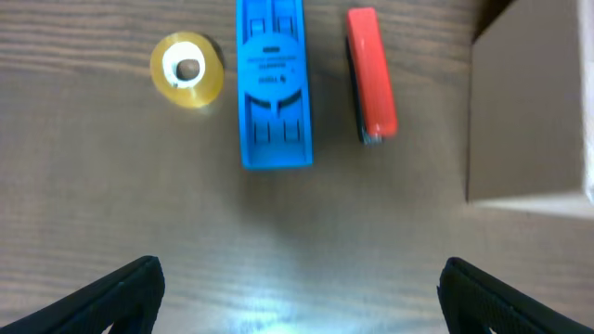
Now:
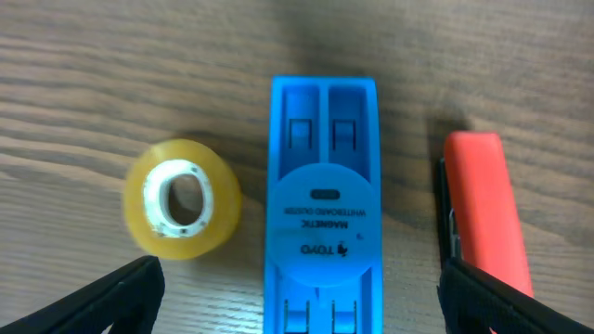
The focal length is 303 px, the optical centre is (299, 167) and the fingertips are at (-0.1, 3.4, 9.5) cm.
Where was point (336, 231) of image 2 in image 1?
[279, 68]
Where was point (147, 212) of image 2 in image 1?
[166, 75]
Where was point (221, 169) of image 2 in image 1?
[209, 48]
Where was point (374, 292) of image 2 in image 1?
[304, 105]
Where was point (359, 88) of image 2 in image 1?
out of view
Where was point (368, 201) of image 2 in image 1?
[297, 51]
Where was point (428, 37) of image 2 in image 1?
out of view
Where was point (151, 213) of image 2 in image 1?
[169, 76]
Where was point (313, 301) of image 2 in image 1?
[271, 121]
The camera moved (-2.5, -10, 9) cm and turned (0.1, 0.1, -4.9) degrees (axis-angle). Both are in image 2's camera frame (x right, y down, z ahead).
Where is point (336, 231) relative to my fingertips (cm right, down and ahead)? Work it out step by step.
Same point in image 1: (279, 68)
Lens distortion: small
Without the rotation = (279, 68) rotated by (-0.1, -0.1, 4.9) degrees = (287, 67)
Parallax in y = 67 - 231 = -164 px
Pixels from centre = 67 - 167 = -100 px
Depth = (focal length × move down - pixels from centre × move ahead) / parallax = (303 × (-10) - (-100) × 9) / (-164) = (-3030 - (-900)) / (-164) = -2130 / (-164) = 13.0 cm
Right of the camera = (x - centre x) × depth / focal length = (336 - 299) × 13.0 / 303 = 1.6 cm
Down from the camera = (y - centre y) × depth / focal length = (231 - 167) × 13.0 / 303 = 2.7 cm
From the fingertips = (right, down, depth) - fingertips = (1.6, 2.7, 13.0) - (-0.1, 3.4, 9.5) = (1.7, -0.7, 3.5) cm
Is that point where the fingertips would close? no
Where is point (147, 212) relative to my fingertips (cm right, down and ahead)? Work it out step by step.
Same point in image 1: (166, 75)
Lens distortion: small
Without the rotation = (166, 75) rotated by (-0.1, -0.1, 4.9) degrees = (174, 64)
Parallax in y = 64 - 212 = -148 px
Pixels from centre = 64 - 167 = -103 px
Depth = (focal length × move down - pixels from centre × move ahead) / parallax = (303 × (-10) - (-103) × 9) / (-148) = (-3030 - (-927)) / (-148) = -2103 / (-148) = 14.2 cm
Right of the camera = (x - centre x) × depth / focal length = (147 - 299) × 14.2 / 303 = -7.1 cm
Down from the camera = (y - centre y) × depth / focal length = (212 - 167) × 14.2 / 303 = 2.1 cm
From the fingertips = (right, down, depth) - fingertips = (-7.1, 2.1, 14.2) - (-0.1, 3.4, 9.5) = (-7.0, -1.3, 4.7) cm
Is that point where the fingertips would close? no
